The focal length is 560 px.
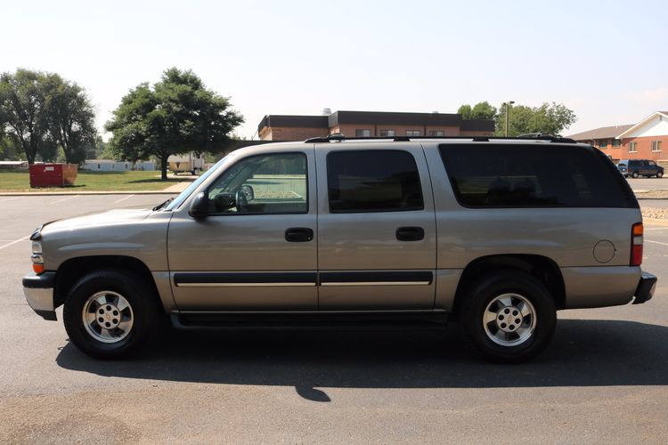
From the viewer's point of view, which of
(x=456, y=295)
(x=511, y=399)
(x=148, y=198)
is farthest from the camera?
(x=148, y=198)

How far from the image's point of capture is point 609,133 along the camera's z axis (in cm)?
7819

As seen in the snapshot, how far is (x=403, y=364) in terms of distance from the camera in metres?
4.73

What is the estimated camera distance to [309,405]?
3.91 meters

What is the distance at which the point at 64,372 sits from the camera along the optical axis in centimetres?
452

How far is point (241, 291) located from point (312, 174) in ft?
3.66

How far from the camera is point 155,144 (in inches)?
1779

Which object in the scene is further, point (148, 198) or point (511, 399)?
point (148, 198)

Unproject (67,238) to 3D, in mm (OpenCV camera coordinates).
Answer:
(-2197, 136, 4629)

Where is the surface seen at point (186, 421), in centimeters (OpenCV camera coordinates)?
(-95, 129, 364)

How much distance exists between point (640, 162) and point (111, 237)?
54.7 m

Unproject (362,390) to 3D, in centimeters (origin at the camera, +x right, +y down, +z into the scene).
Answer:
(21, 125, 417)

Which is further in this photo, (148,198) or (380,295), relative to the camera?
(148,198)

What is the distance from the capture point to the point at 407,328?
4562 millimetres

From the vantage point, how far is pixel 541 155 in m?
4.80

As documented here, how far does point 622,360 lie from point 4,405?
4.84 meters

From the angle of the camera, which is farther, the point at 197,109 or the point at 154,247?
the point at 197,109

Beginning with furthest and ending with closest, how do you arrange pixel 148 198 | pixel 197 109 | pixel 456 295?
1. pixel 197 109
2. pixel 148 198
3. pixel 456 295

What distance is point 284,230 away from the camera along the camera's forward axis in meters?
4.51

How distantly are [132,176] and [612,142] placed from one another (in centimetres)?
6218

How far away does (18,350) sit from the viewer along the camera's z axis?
504 centimetres

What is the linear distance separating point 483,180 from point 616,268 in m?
1.31

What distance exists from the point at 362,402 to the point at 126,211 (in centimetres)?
269
